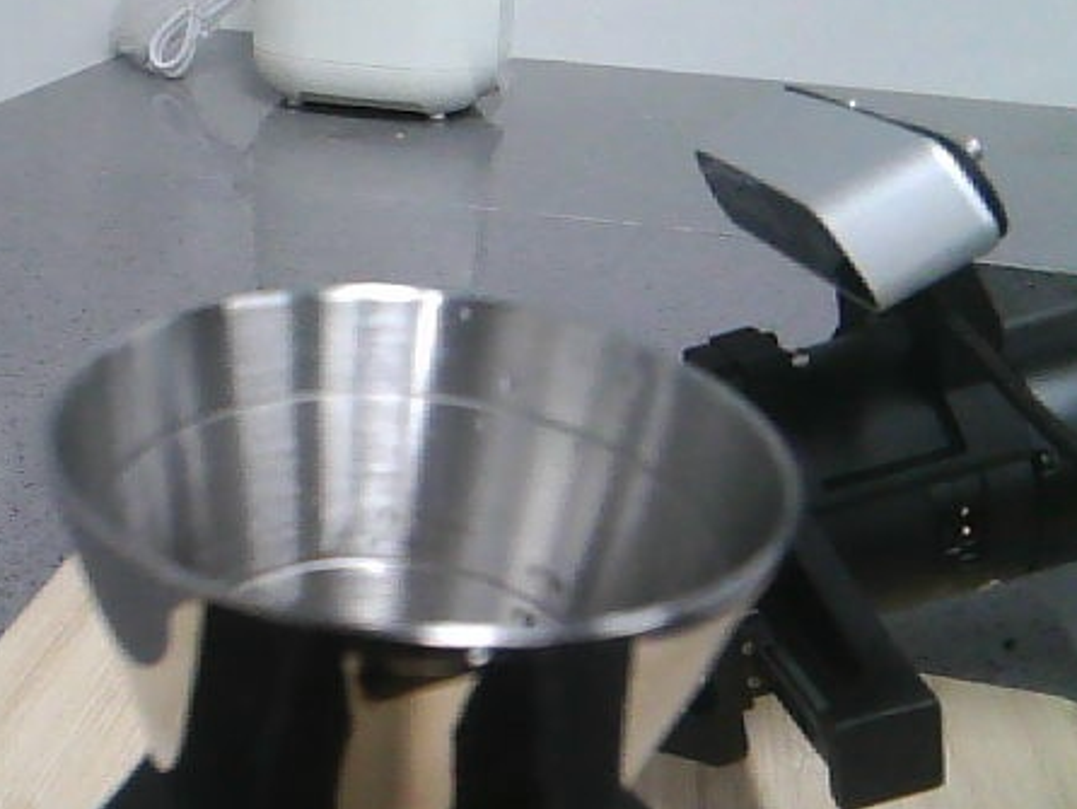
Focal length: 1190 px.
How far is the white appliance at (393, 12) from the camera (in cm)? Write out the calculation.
Physical span ≈ 20.6 cm
Edges: (254, 12), (510, 12)
Apparent span = 510 - 254 = 256 px
Distance from the camera = focal length × physical span / apparent span = 1190 × 20.6 / 256 = 95.8 cm
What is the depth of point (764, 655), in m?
0.223
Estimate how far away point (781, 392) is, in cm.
25.1
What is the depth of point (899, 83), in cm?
122.2
